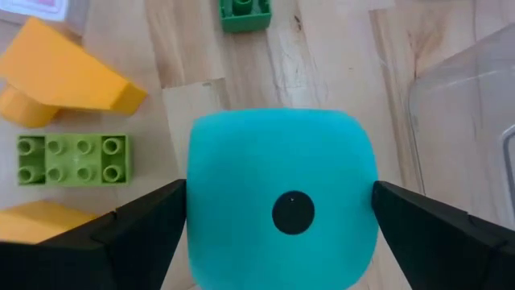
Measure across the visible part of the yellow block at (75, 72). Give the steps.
True size ≈ 3.5 cm
Endpoints: (53, 106), (88, 53)
Apparent size = √((88 − 53)² + (106 − 53)²) = 64 px
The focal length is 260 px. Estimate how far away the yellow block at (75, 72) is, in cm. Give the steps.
Distance from the camera = focal length × true size / apparent size = 260 × 3.5 / 64 = 14.2 cm
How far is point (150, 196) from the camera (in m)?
0.087
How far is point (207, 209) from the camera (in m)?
0.098
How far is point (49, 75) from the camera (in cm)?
14.3
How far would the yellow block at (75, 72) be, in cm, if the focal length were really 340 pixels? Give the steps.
Distance from the camera = focal length × true size / apparent size = 340 × 3.5 / 64 = 18.6 cm
